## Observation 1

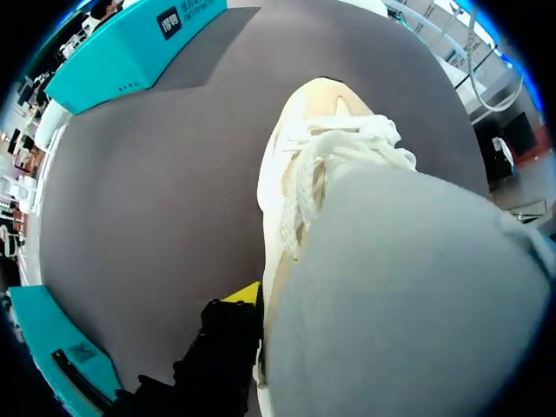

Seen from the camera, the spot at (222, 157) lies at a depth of 6.4 inches.
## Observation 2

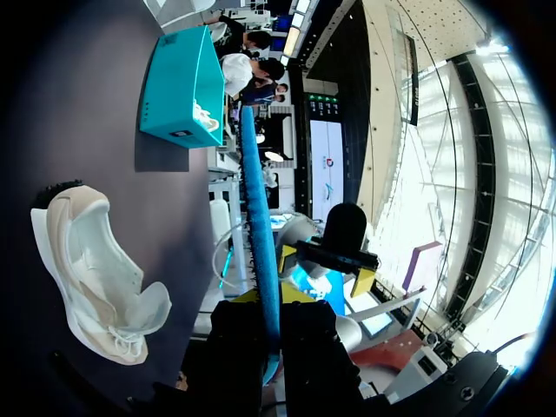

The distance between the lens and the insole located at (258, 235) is 2.3 inches.
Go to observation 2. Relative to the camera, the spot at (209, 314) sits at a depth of 67.1 inches.
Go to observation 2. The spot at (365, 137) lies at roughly 223.5 inches from the camera.
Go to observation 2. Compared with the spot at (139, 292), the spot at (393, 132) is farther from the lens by 181.0 inches.
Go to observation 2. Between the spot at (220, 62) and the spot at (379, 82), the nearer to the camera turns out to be the spot at (220, 62).
